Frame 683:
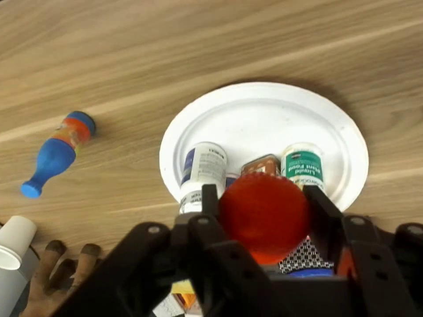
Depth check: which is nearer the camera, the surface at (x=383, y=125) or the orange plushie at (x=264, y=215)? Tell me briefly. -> The orange plushie at (x=264, y=215) sits closer.
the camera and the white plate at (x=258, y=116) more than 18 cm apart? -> Yes.
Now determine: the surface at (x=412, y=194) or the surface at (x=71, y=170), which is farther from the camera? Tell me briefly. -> That's the surface at (x=71, y=170).
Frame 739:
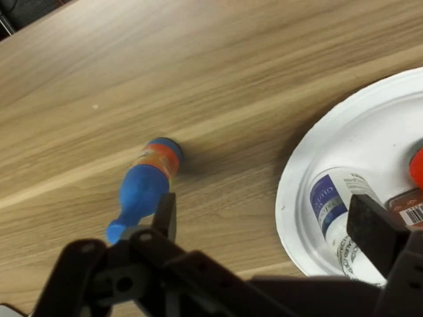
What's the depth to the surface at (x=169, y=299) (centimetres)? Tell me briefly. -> Estimated at 9.6 cm.
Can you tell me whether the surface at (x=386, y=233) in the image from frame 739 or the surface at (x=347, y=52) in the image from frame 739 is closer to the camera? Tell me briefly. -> The surface at (x=386, y=233) in the image from frame 739.
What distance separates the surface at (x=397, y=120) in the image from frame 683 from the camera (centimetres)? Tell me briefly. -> Around 30.9 cm.
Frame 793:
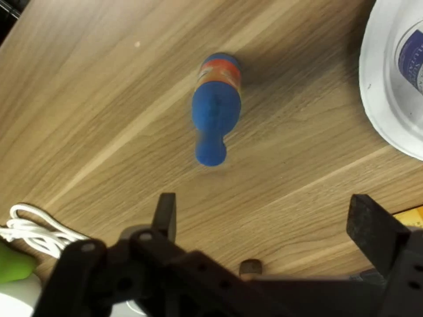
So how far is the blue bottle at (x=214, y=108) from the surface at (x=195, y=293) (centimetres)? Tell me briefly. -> I get 12.9 cm.
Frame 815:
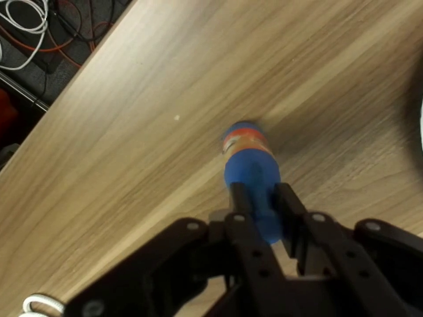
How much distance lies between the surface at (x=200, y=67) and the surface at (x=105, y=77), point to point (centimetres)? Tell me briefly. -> It's about 7.1 cm.
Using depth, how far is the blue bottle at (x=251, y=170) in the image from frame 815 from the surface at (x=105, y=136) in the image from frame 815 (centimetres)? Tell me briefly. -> Roughly 13.5 cm in a straight line.
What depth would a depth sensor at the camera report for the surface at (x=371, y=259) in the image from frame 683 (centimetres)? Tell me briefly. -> The camera is 9.6 cm from the surface at (x=371, y=259) in the image from frame 683.
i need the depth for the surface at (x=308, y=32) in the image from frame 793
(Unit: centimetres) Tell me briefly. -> 23.7 cm.
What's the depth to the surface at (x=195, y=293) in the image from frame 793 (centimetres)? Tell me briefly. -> Roughly 8.3 cm.
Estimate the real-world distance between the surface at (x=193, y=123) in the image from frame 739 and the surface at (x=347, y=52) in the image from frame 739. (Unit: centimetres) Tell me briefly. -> Roughly 12.3 cm.
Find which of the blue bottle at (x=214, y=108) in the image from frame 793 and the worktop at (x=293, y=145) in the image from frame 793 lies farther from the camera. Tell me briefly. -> The worktop is more distant.
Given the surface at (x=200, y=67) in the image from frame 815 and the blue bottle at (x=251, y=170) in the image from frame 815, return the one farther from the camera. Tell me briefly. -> The surface at (x=200, y=67) in the image from frame 815 is more distant.
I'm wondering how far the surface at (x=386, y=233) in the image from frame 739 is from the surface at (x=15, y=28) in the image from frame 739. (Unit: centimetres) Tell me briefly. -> Around 156.0 cm, point to point.
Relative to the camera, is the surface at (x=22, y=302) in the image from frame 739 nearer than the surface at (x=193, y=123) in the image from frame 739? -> No.
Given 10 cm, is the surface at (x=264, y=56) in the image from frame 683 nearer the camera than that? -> No.
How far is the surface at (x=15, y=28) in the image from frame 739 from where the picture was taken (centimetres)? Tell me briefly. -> Close to 129.9 cm.
